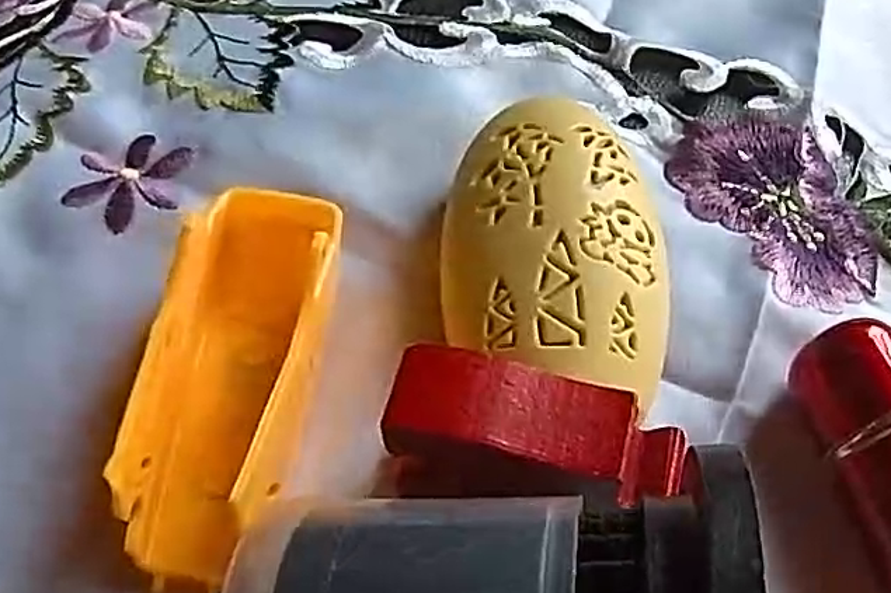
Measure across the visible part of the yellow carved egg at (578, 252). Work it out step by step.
True span ~ 4.5 cm
Edges: (446, 196), (669, 291)
Span in the image = sqrt((669 - 446)**2 + (291 - 196)**2) = 242 px
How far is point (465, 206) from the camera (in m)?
0.158
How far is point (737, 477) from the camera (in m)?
0.098
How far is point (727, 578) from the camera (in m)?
0.088
